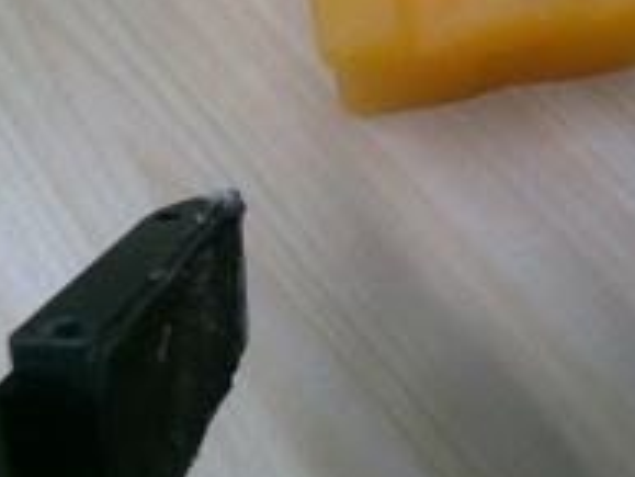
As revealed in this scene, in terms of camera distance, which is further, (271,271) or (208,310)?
(271,271)

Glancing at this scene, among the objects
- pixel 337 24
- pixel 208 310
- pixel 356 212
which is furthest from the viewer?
pixel 356 212

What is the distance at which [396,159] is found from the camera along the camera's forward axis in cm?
14.4

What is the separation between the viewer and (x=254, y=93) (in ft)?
0.507

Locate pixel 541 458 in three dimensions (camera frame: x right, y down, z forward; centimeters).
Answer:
(4.0, 4.0, 12.6)

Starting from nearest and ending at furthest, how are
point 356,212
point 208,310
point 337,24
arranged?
1. point 208,310
2. point 337,24
3. point 356,212

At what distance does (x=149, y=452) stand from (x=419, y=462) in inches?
2.66

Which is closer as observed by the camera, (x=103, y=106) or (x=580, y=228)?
(x=580, y=228)

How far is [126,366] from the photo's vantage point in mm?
71

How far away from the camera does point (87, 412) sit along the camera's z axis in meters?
0.069

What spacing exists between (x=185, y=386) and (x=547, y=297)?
0.248 feet

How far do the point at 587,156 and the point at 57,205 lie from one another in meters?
0.109

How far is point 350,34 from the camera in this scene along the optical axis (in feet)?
0.399

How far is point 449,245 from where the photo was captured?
0.454ft

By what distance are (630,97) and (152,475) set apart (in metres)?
0.112

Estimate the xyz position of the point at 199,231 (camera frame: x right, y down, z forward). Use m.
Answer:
(-0.013, -0.001, 0.088)

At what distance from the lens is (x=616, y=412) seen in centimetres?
12.5

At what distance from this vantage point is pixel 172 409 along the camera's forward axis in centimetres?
8.1

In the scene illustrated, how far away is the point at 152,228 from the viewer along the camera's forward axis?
8.9 centimetres

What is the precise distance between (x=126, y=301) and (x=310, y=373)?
2.74 inches

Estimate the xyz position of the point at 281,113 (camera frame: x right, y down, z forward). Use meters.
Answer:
(-0.007, -0.026, 0.152)

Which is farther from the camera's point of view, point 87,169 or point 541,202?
point 87,169

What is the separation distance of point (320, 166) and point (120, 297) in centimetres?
7.8
